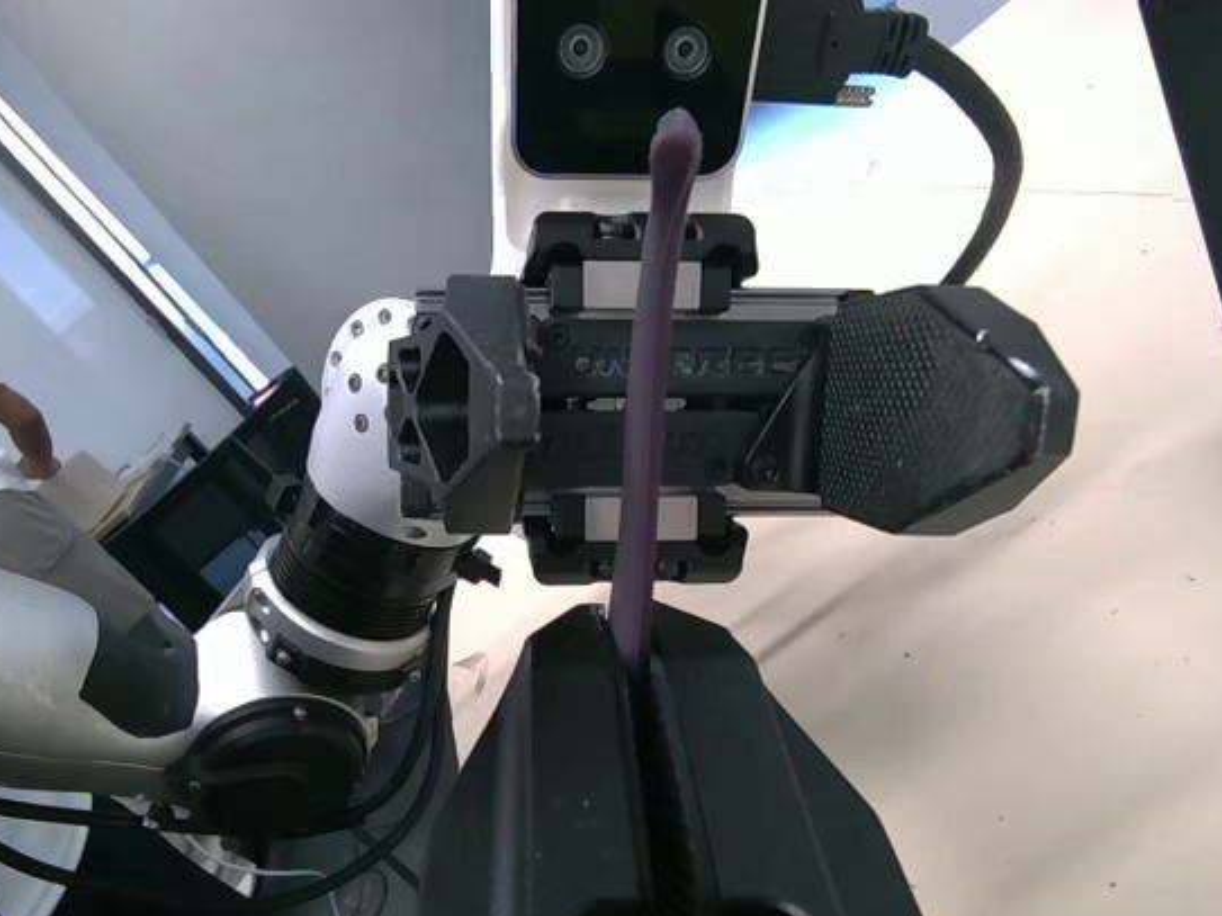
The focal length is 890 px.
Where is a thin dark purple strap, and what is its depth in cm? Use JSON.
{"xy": [676, 145], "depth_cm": 7.8}
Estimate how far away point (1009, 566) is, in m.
0.279
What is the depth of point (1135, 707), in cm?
22.0
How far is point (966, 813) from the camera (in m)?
0.228
